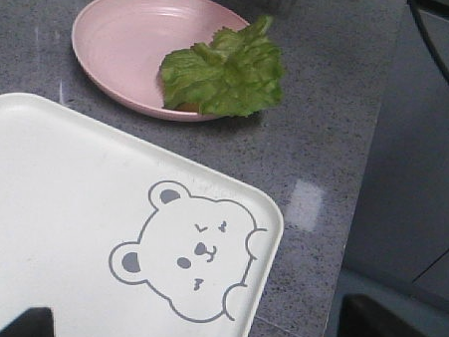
In the wrist camera frame, the gripper points at the frilly green lettuce leaf by going up.
Relative to the gripper, the frilly green lettuce leaf is on the right.
From where the picture was taken, the frilly green lettuce leaf is about 18.6 inches away.
